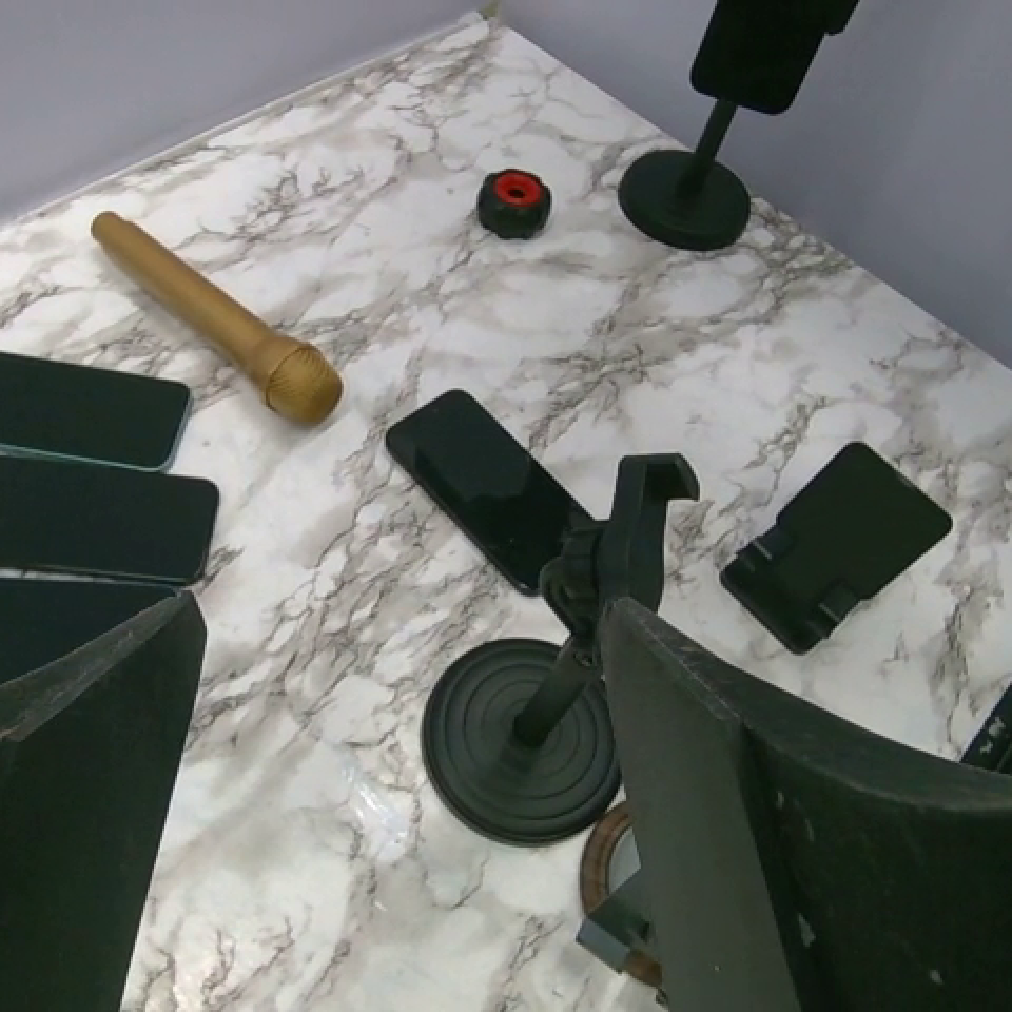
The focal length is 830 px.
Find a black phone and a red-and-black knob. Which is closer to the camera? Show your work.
Black phone: at (30, 515), depth ≈ 48.2 cm
Red-and-black knob: at (511, 201), depth ≈ 63.9 cm
Depths: 48.2 < 63.9
Closer: black phone
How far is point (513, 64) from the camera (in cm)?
78.6
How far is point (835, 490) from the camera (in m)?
0.457
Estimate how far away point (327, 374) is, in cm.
52.2
